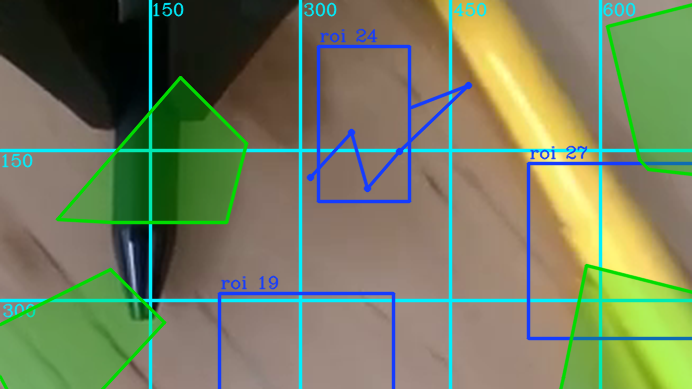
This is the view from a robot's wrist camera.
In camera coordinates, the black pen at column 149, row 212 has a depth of 72 mm.
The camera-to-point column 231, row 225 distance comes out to 74 mm.
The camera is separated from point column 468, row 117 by 83 mm.
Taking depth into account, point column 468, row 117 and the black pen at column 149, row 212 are 38 mm apart.
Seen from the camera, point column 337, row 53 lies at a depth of 83 mm.
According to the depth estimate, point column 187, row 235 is 73 mm from the camera.
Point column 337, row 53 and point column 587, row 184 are 31 mm apart.
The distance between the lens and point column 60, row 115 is 74 mm.
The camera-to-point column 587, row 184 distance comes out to 80 mm.
